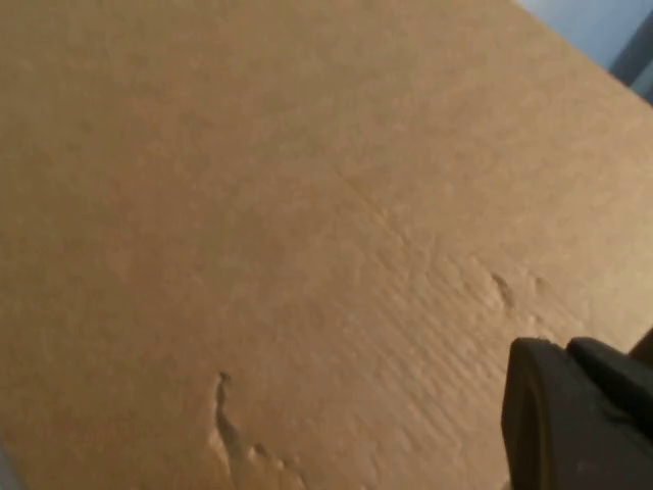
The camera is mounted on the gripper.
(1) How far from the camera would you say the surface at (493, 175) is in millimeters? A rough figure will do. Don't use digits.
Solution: Two hundred four millimetres.
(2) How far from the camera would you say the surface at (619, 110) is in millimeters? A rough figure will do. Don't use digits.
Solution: Two hundred forty-seven millimetres.
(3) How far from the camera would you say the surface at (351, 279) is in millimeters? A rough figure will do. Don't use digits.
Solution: One hundred sixty-three millimetres.
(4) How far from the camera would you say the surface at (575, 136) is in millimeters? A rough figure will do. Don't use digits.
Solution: Two hundred twenty-nine millimetres.
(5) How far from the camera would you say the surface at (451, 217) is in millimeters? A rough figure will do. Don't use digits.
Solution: One hundred eighty-seven millimetres.
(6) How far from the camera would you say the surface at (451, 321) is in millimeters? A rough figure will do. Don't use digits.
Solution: One hundred sixty-five millimetres.
